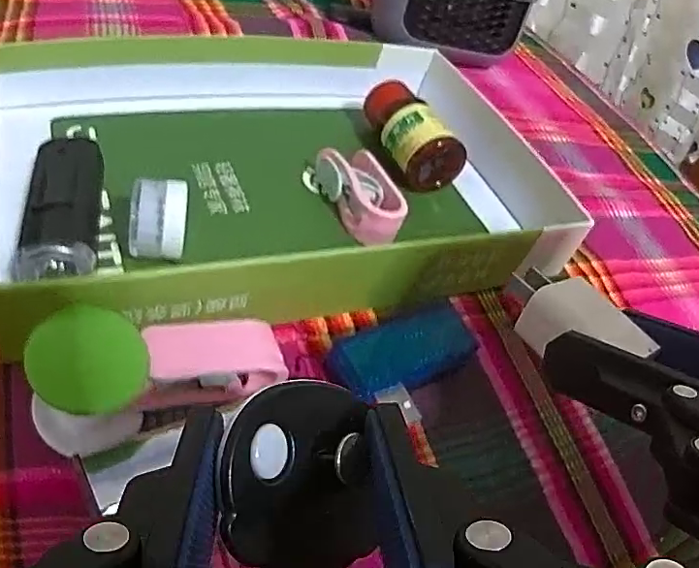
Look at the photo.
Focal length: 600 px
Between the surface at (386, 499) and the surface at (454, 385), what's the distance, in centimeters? 12.3
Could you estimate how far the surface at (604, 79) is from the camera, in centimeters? 78.5
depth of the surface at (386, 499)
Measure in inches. 3.7
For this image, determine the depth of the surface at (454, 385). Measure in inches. 8.3
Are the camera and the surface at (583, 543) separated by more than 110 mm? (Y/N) Y.
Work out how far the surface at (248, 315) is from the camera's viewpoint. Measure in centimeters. 19.1
